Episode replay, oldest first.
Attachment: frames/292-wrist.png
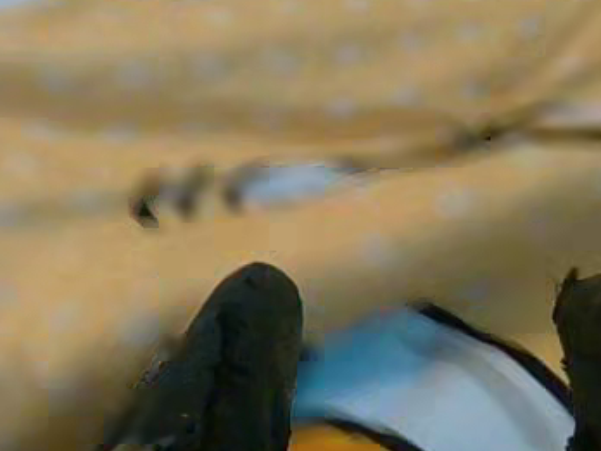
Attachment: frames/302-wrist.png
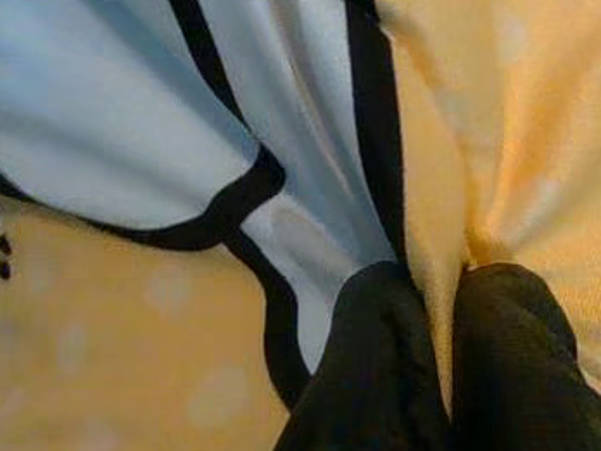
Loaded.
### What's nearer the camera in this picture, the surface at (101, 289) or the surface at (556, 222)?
The surface at (556, 222) is the nearer one.

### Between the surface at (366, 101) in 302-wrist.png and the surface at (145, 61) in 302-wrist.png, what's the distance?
I'd say 2.1 inches.

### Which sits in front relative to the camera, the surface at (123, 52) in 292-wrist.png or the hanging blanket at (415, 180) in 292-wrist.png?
Closer: the hanging blanket at (415, 180) in 292-wrist.png

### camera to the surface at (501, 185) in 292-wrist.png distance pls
7.9 inches.

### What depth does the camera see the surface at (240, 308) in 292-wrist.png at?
Looks like 3.6 inches.

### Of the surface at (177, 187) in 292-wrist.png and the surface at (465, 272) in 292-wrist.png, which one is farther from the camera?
That would be the surface at (177, 187) in 292-wrist.png.

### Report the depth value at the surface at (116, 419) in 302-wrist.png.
Approximately 4.9 inches.

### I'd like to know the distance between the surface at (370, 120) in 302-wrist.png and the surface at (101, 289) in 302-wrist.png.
Approximately 2.7 inches.

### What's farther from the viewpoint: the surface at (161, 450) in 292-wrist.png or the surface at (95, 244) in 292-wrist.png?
I'd go with the surface at (95, 244) in 292-wrist.png.

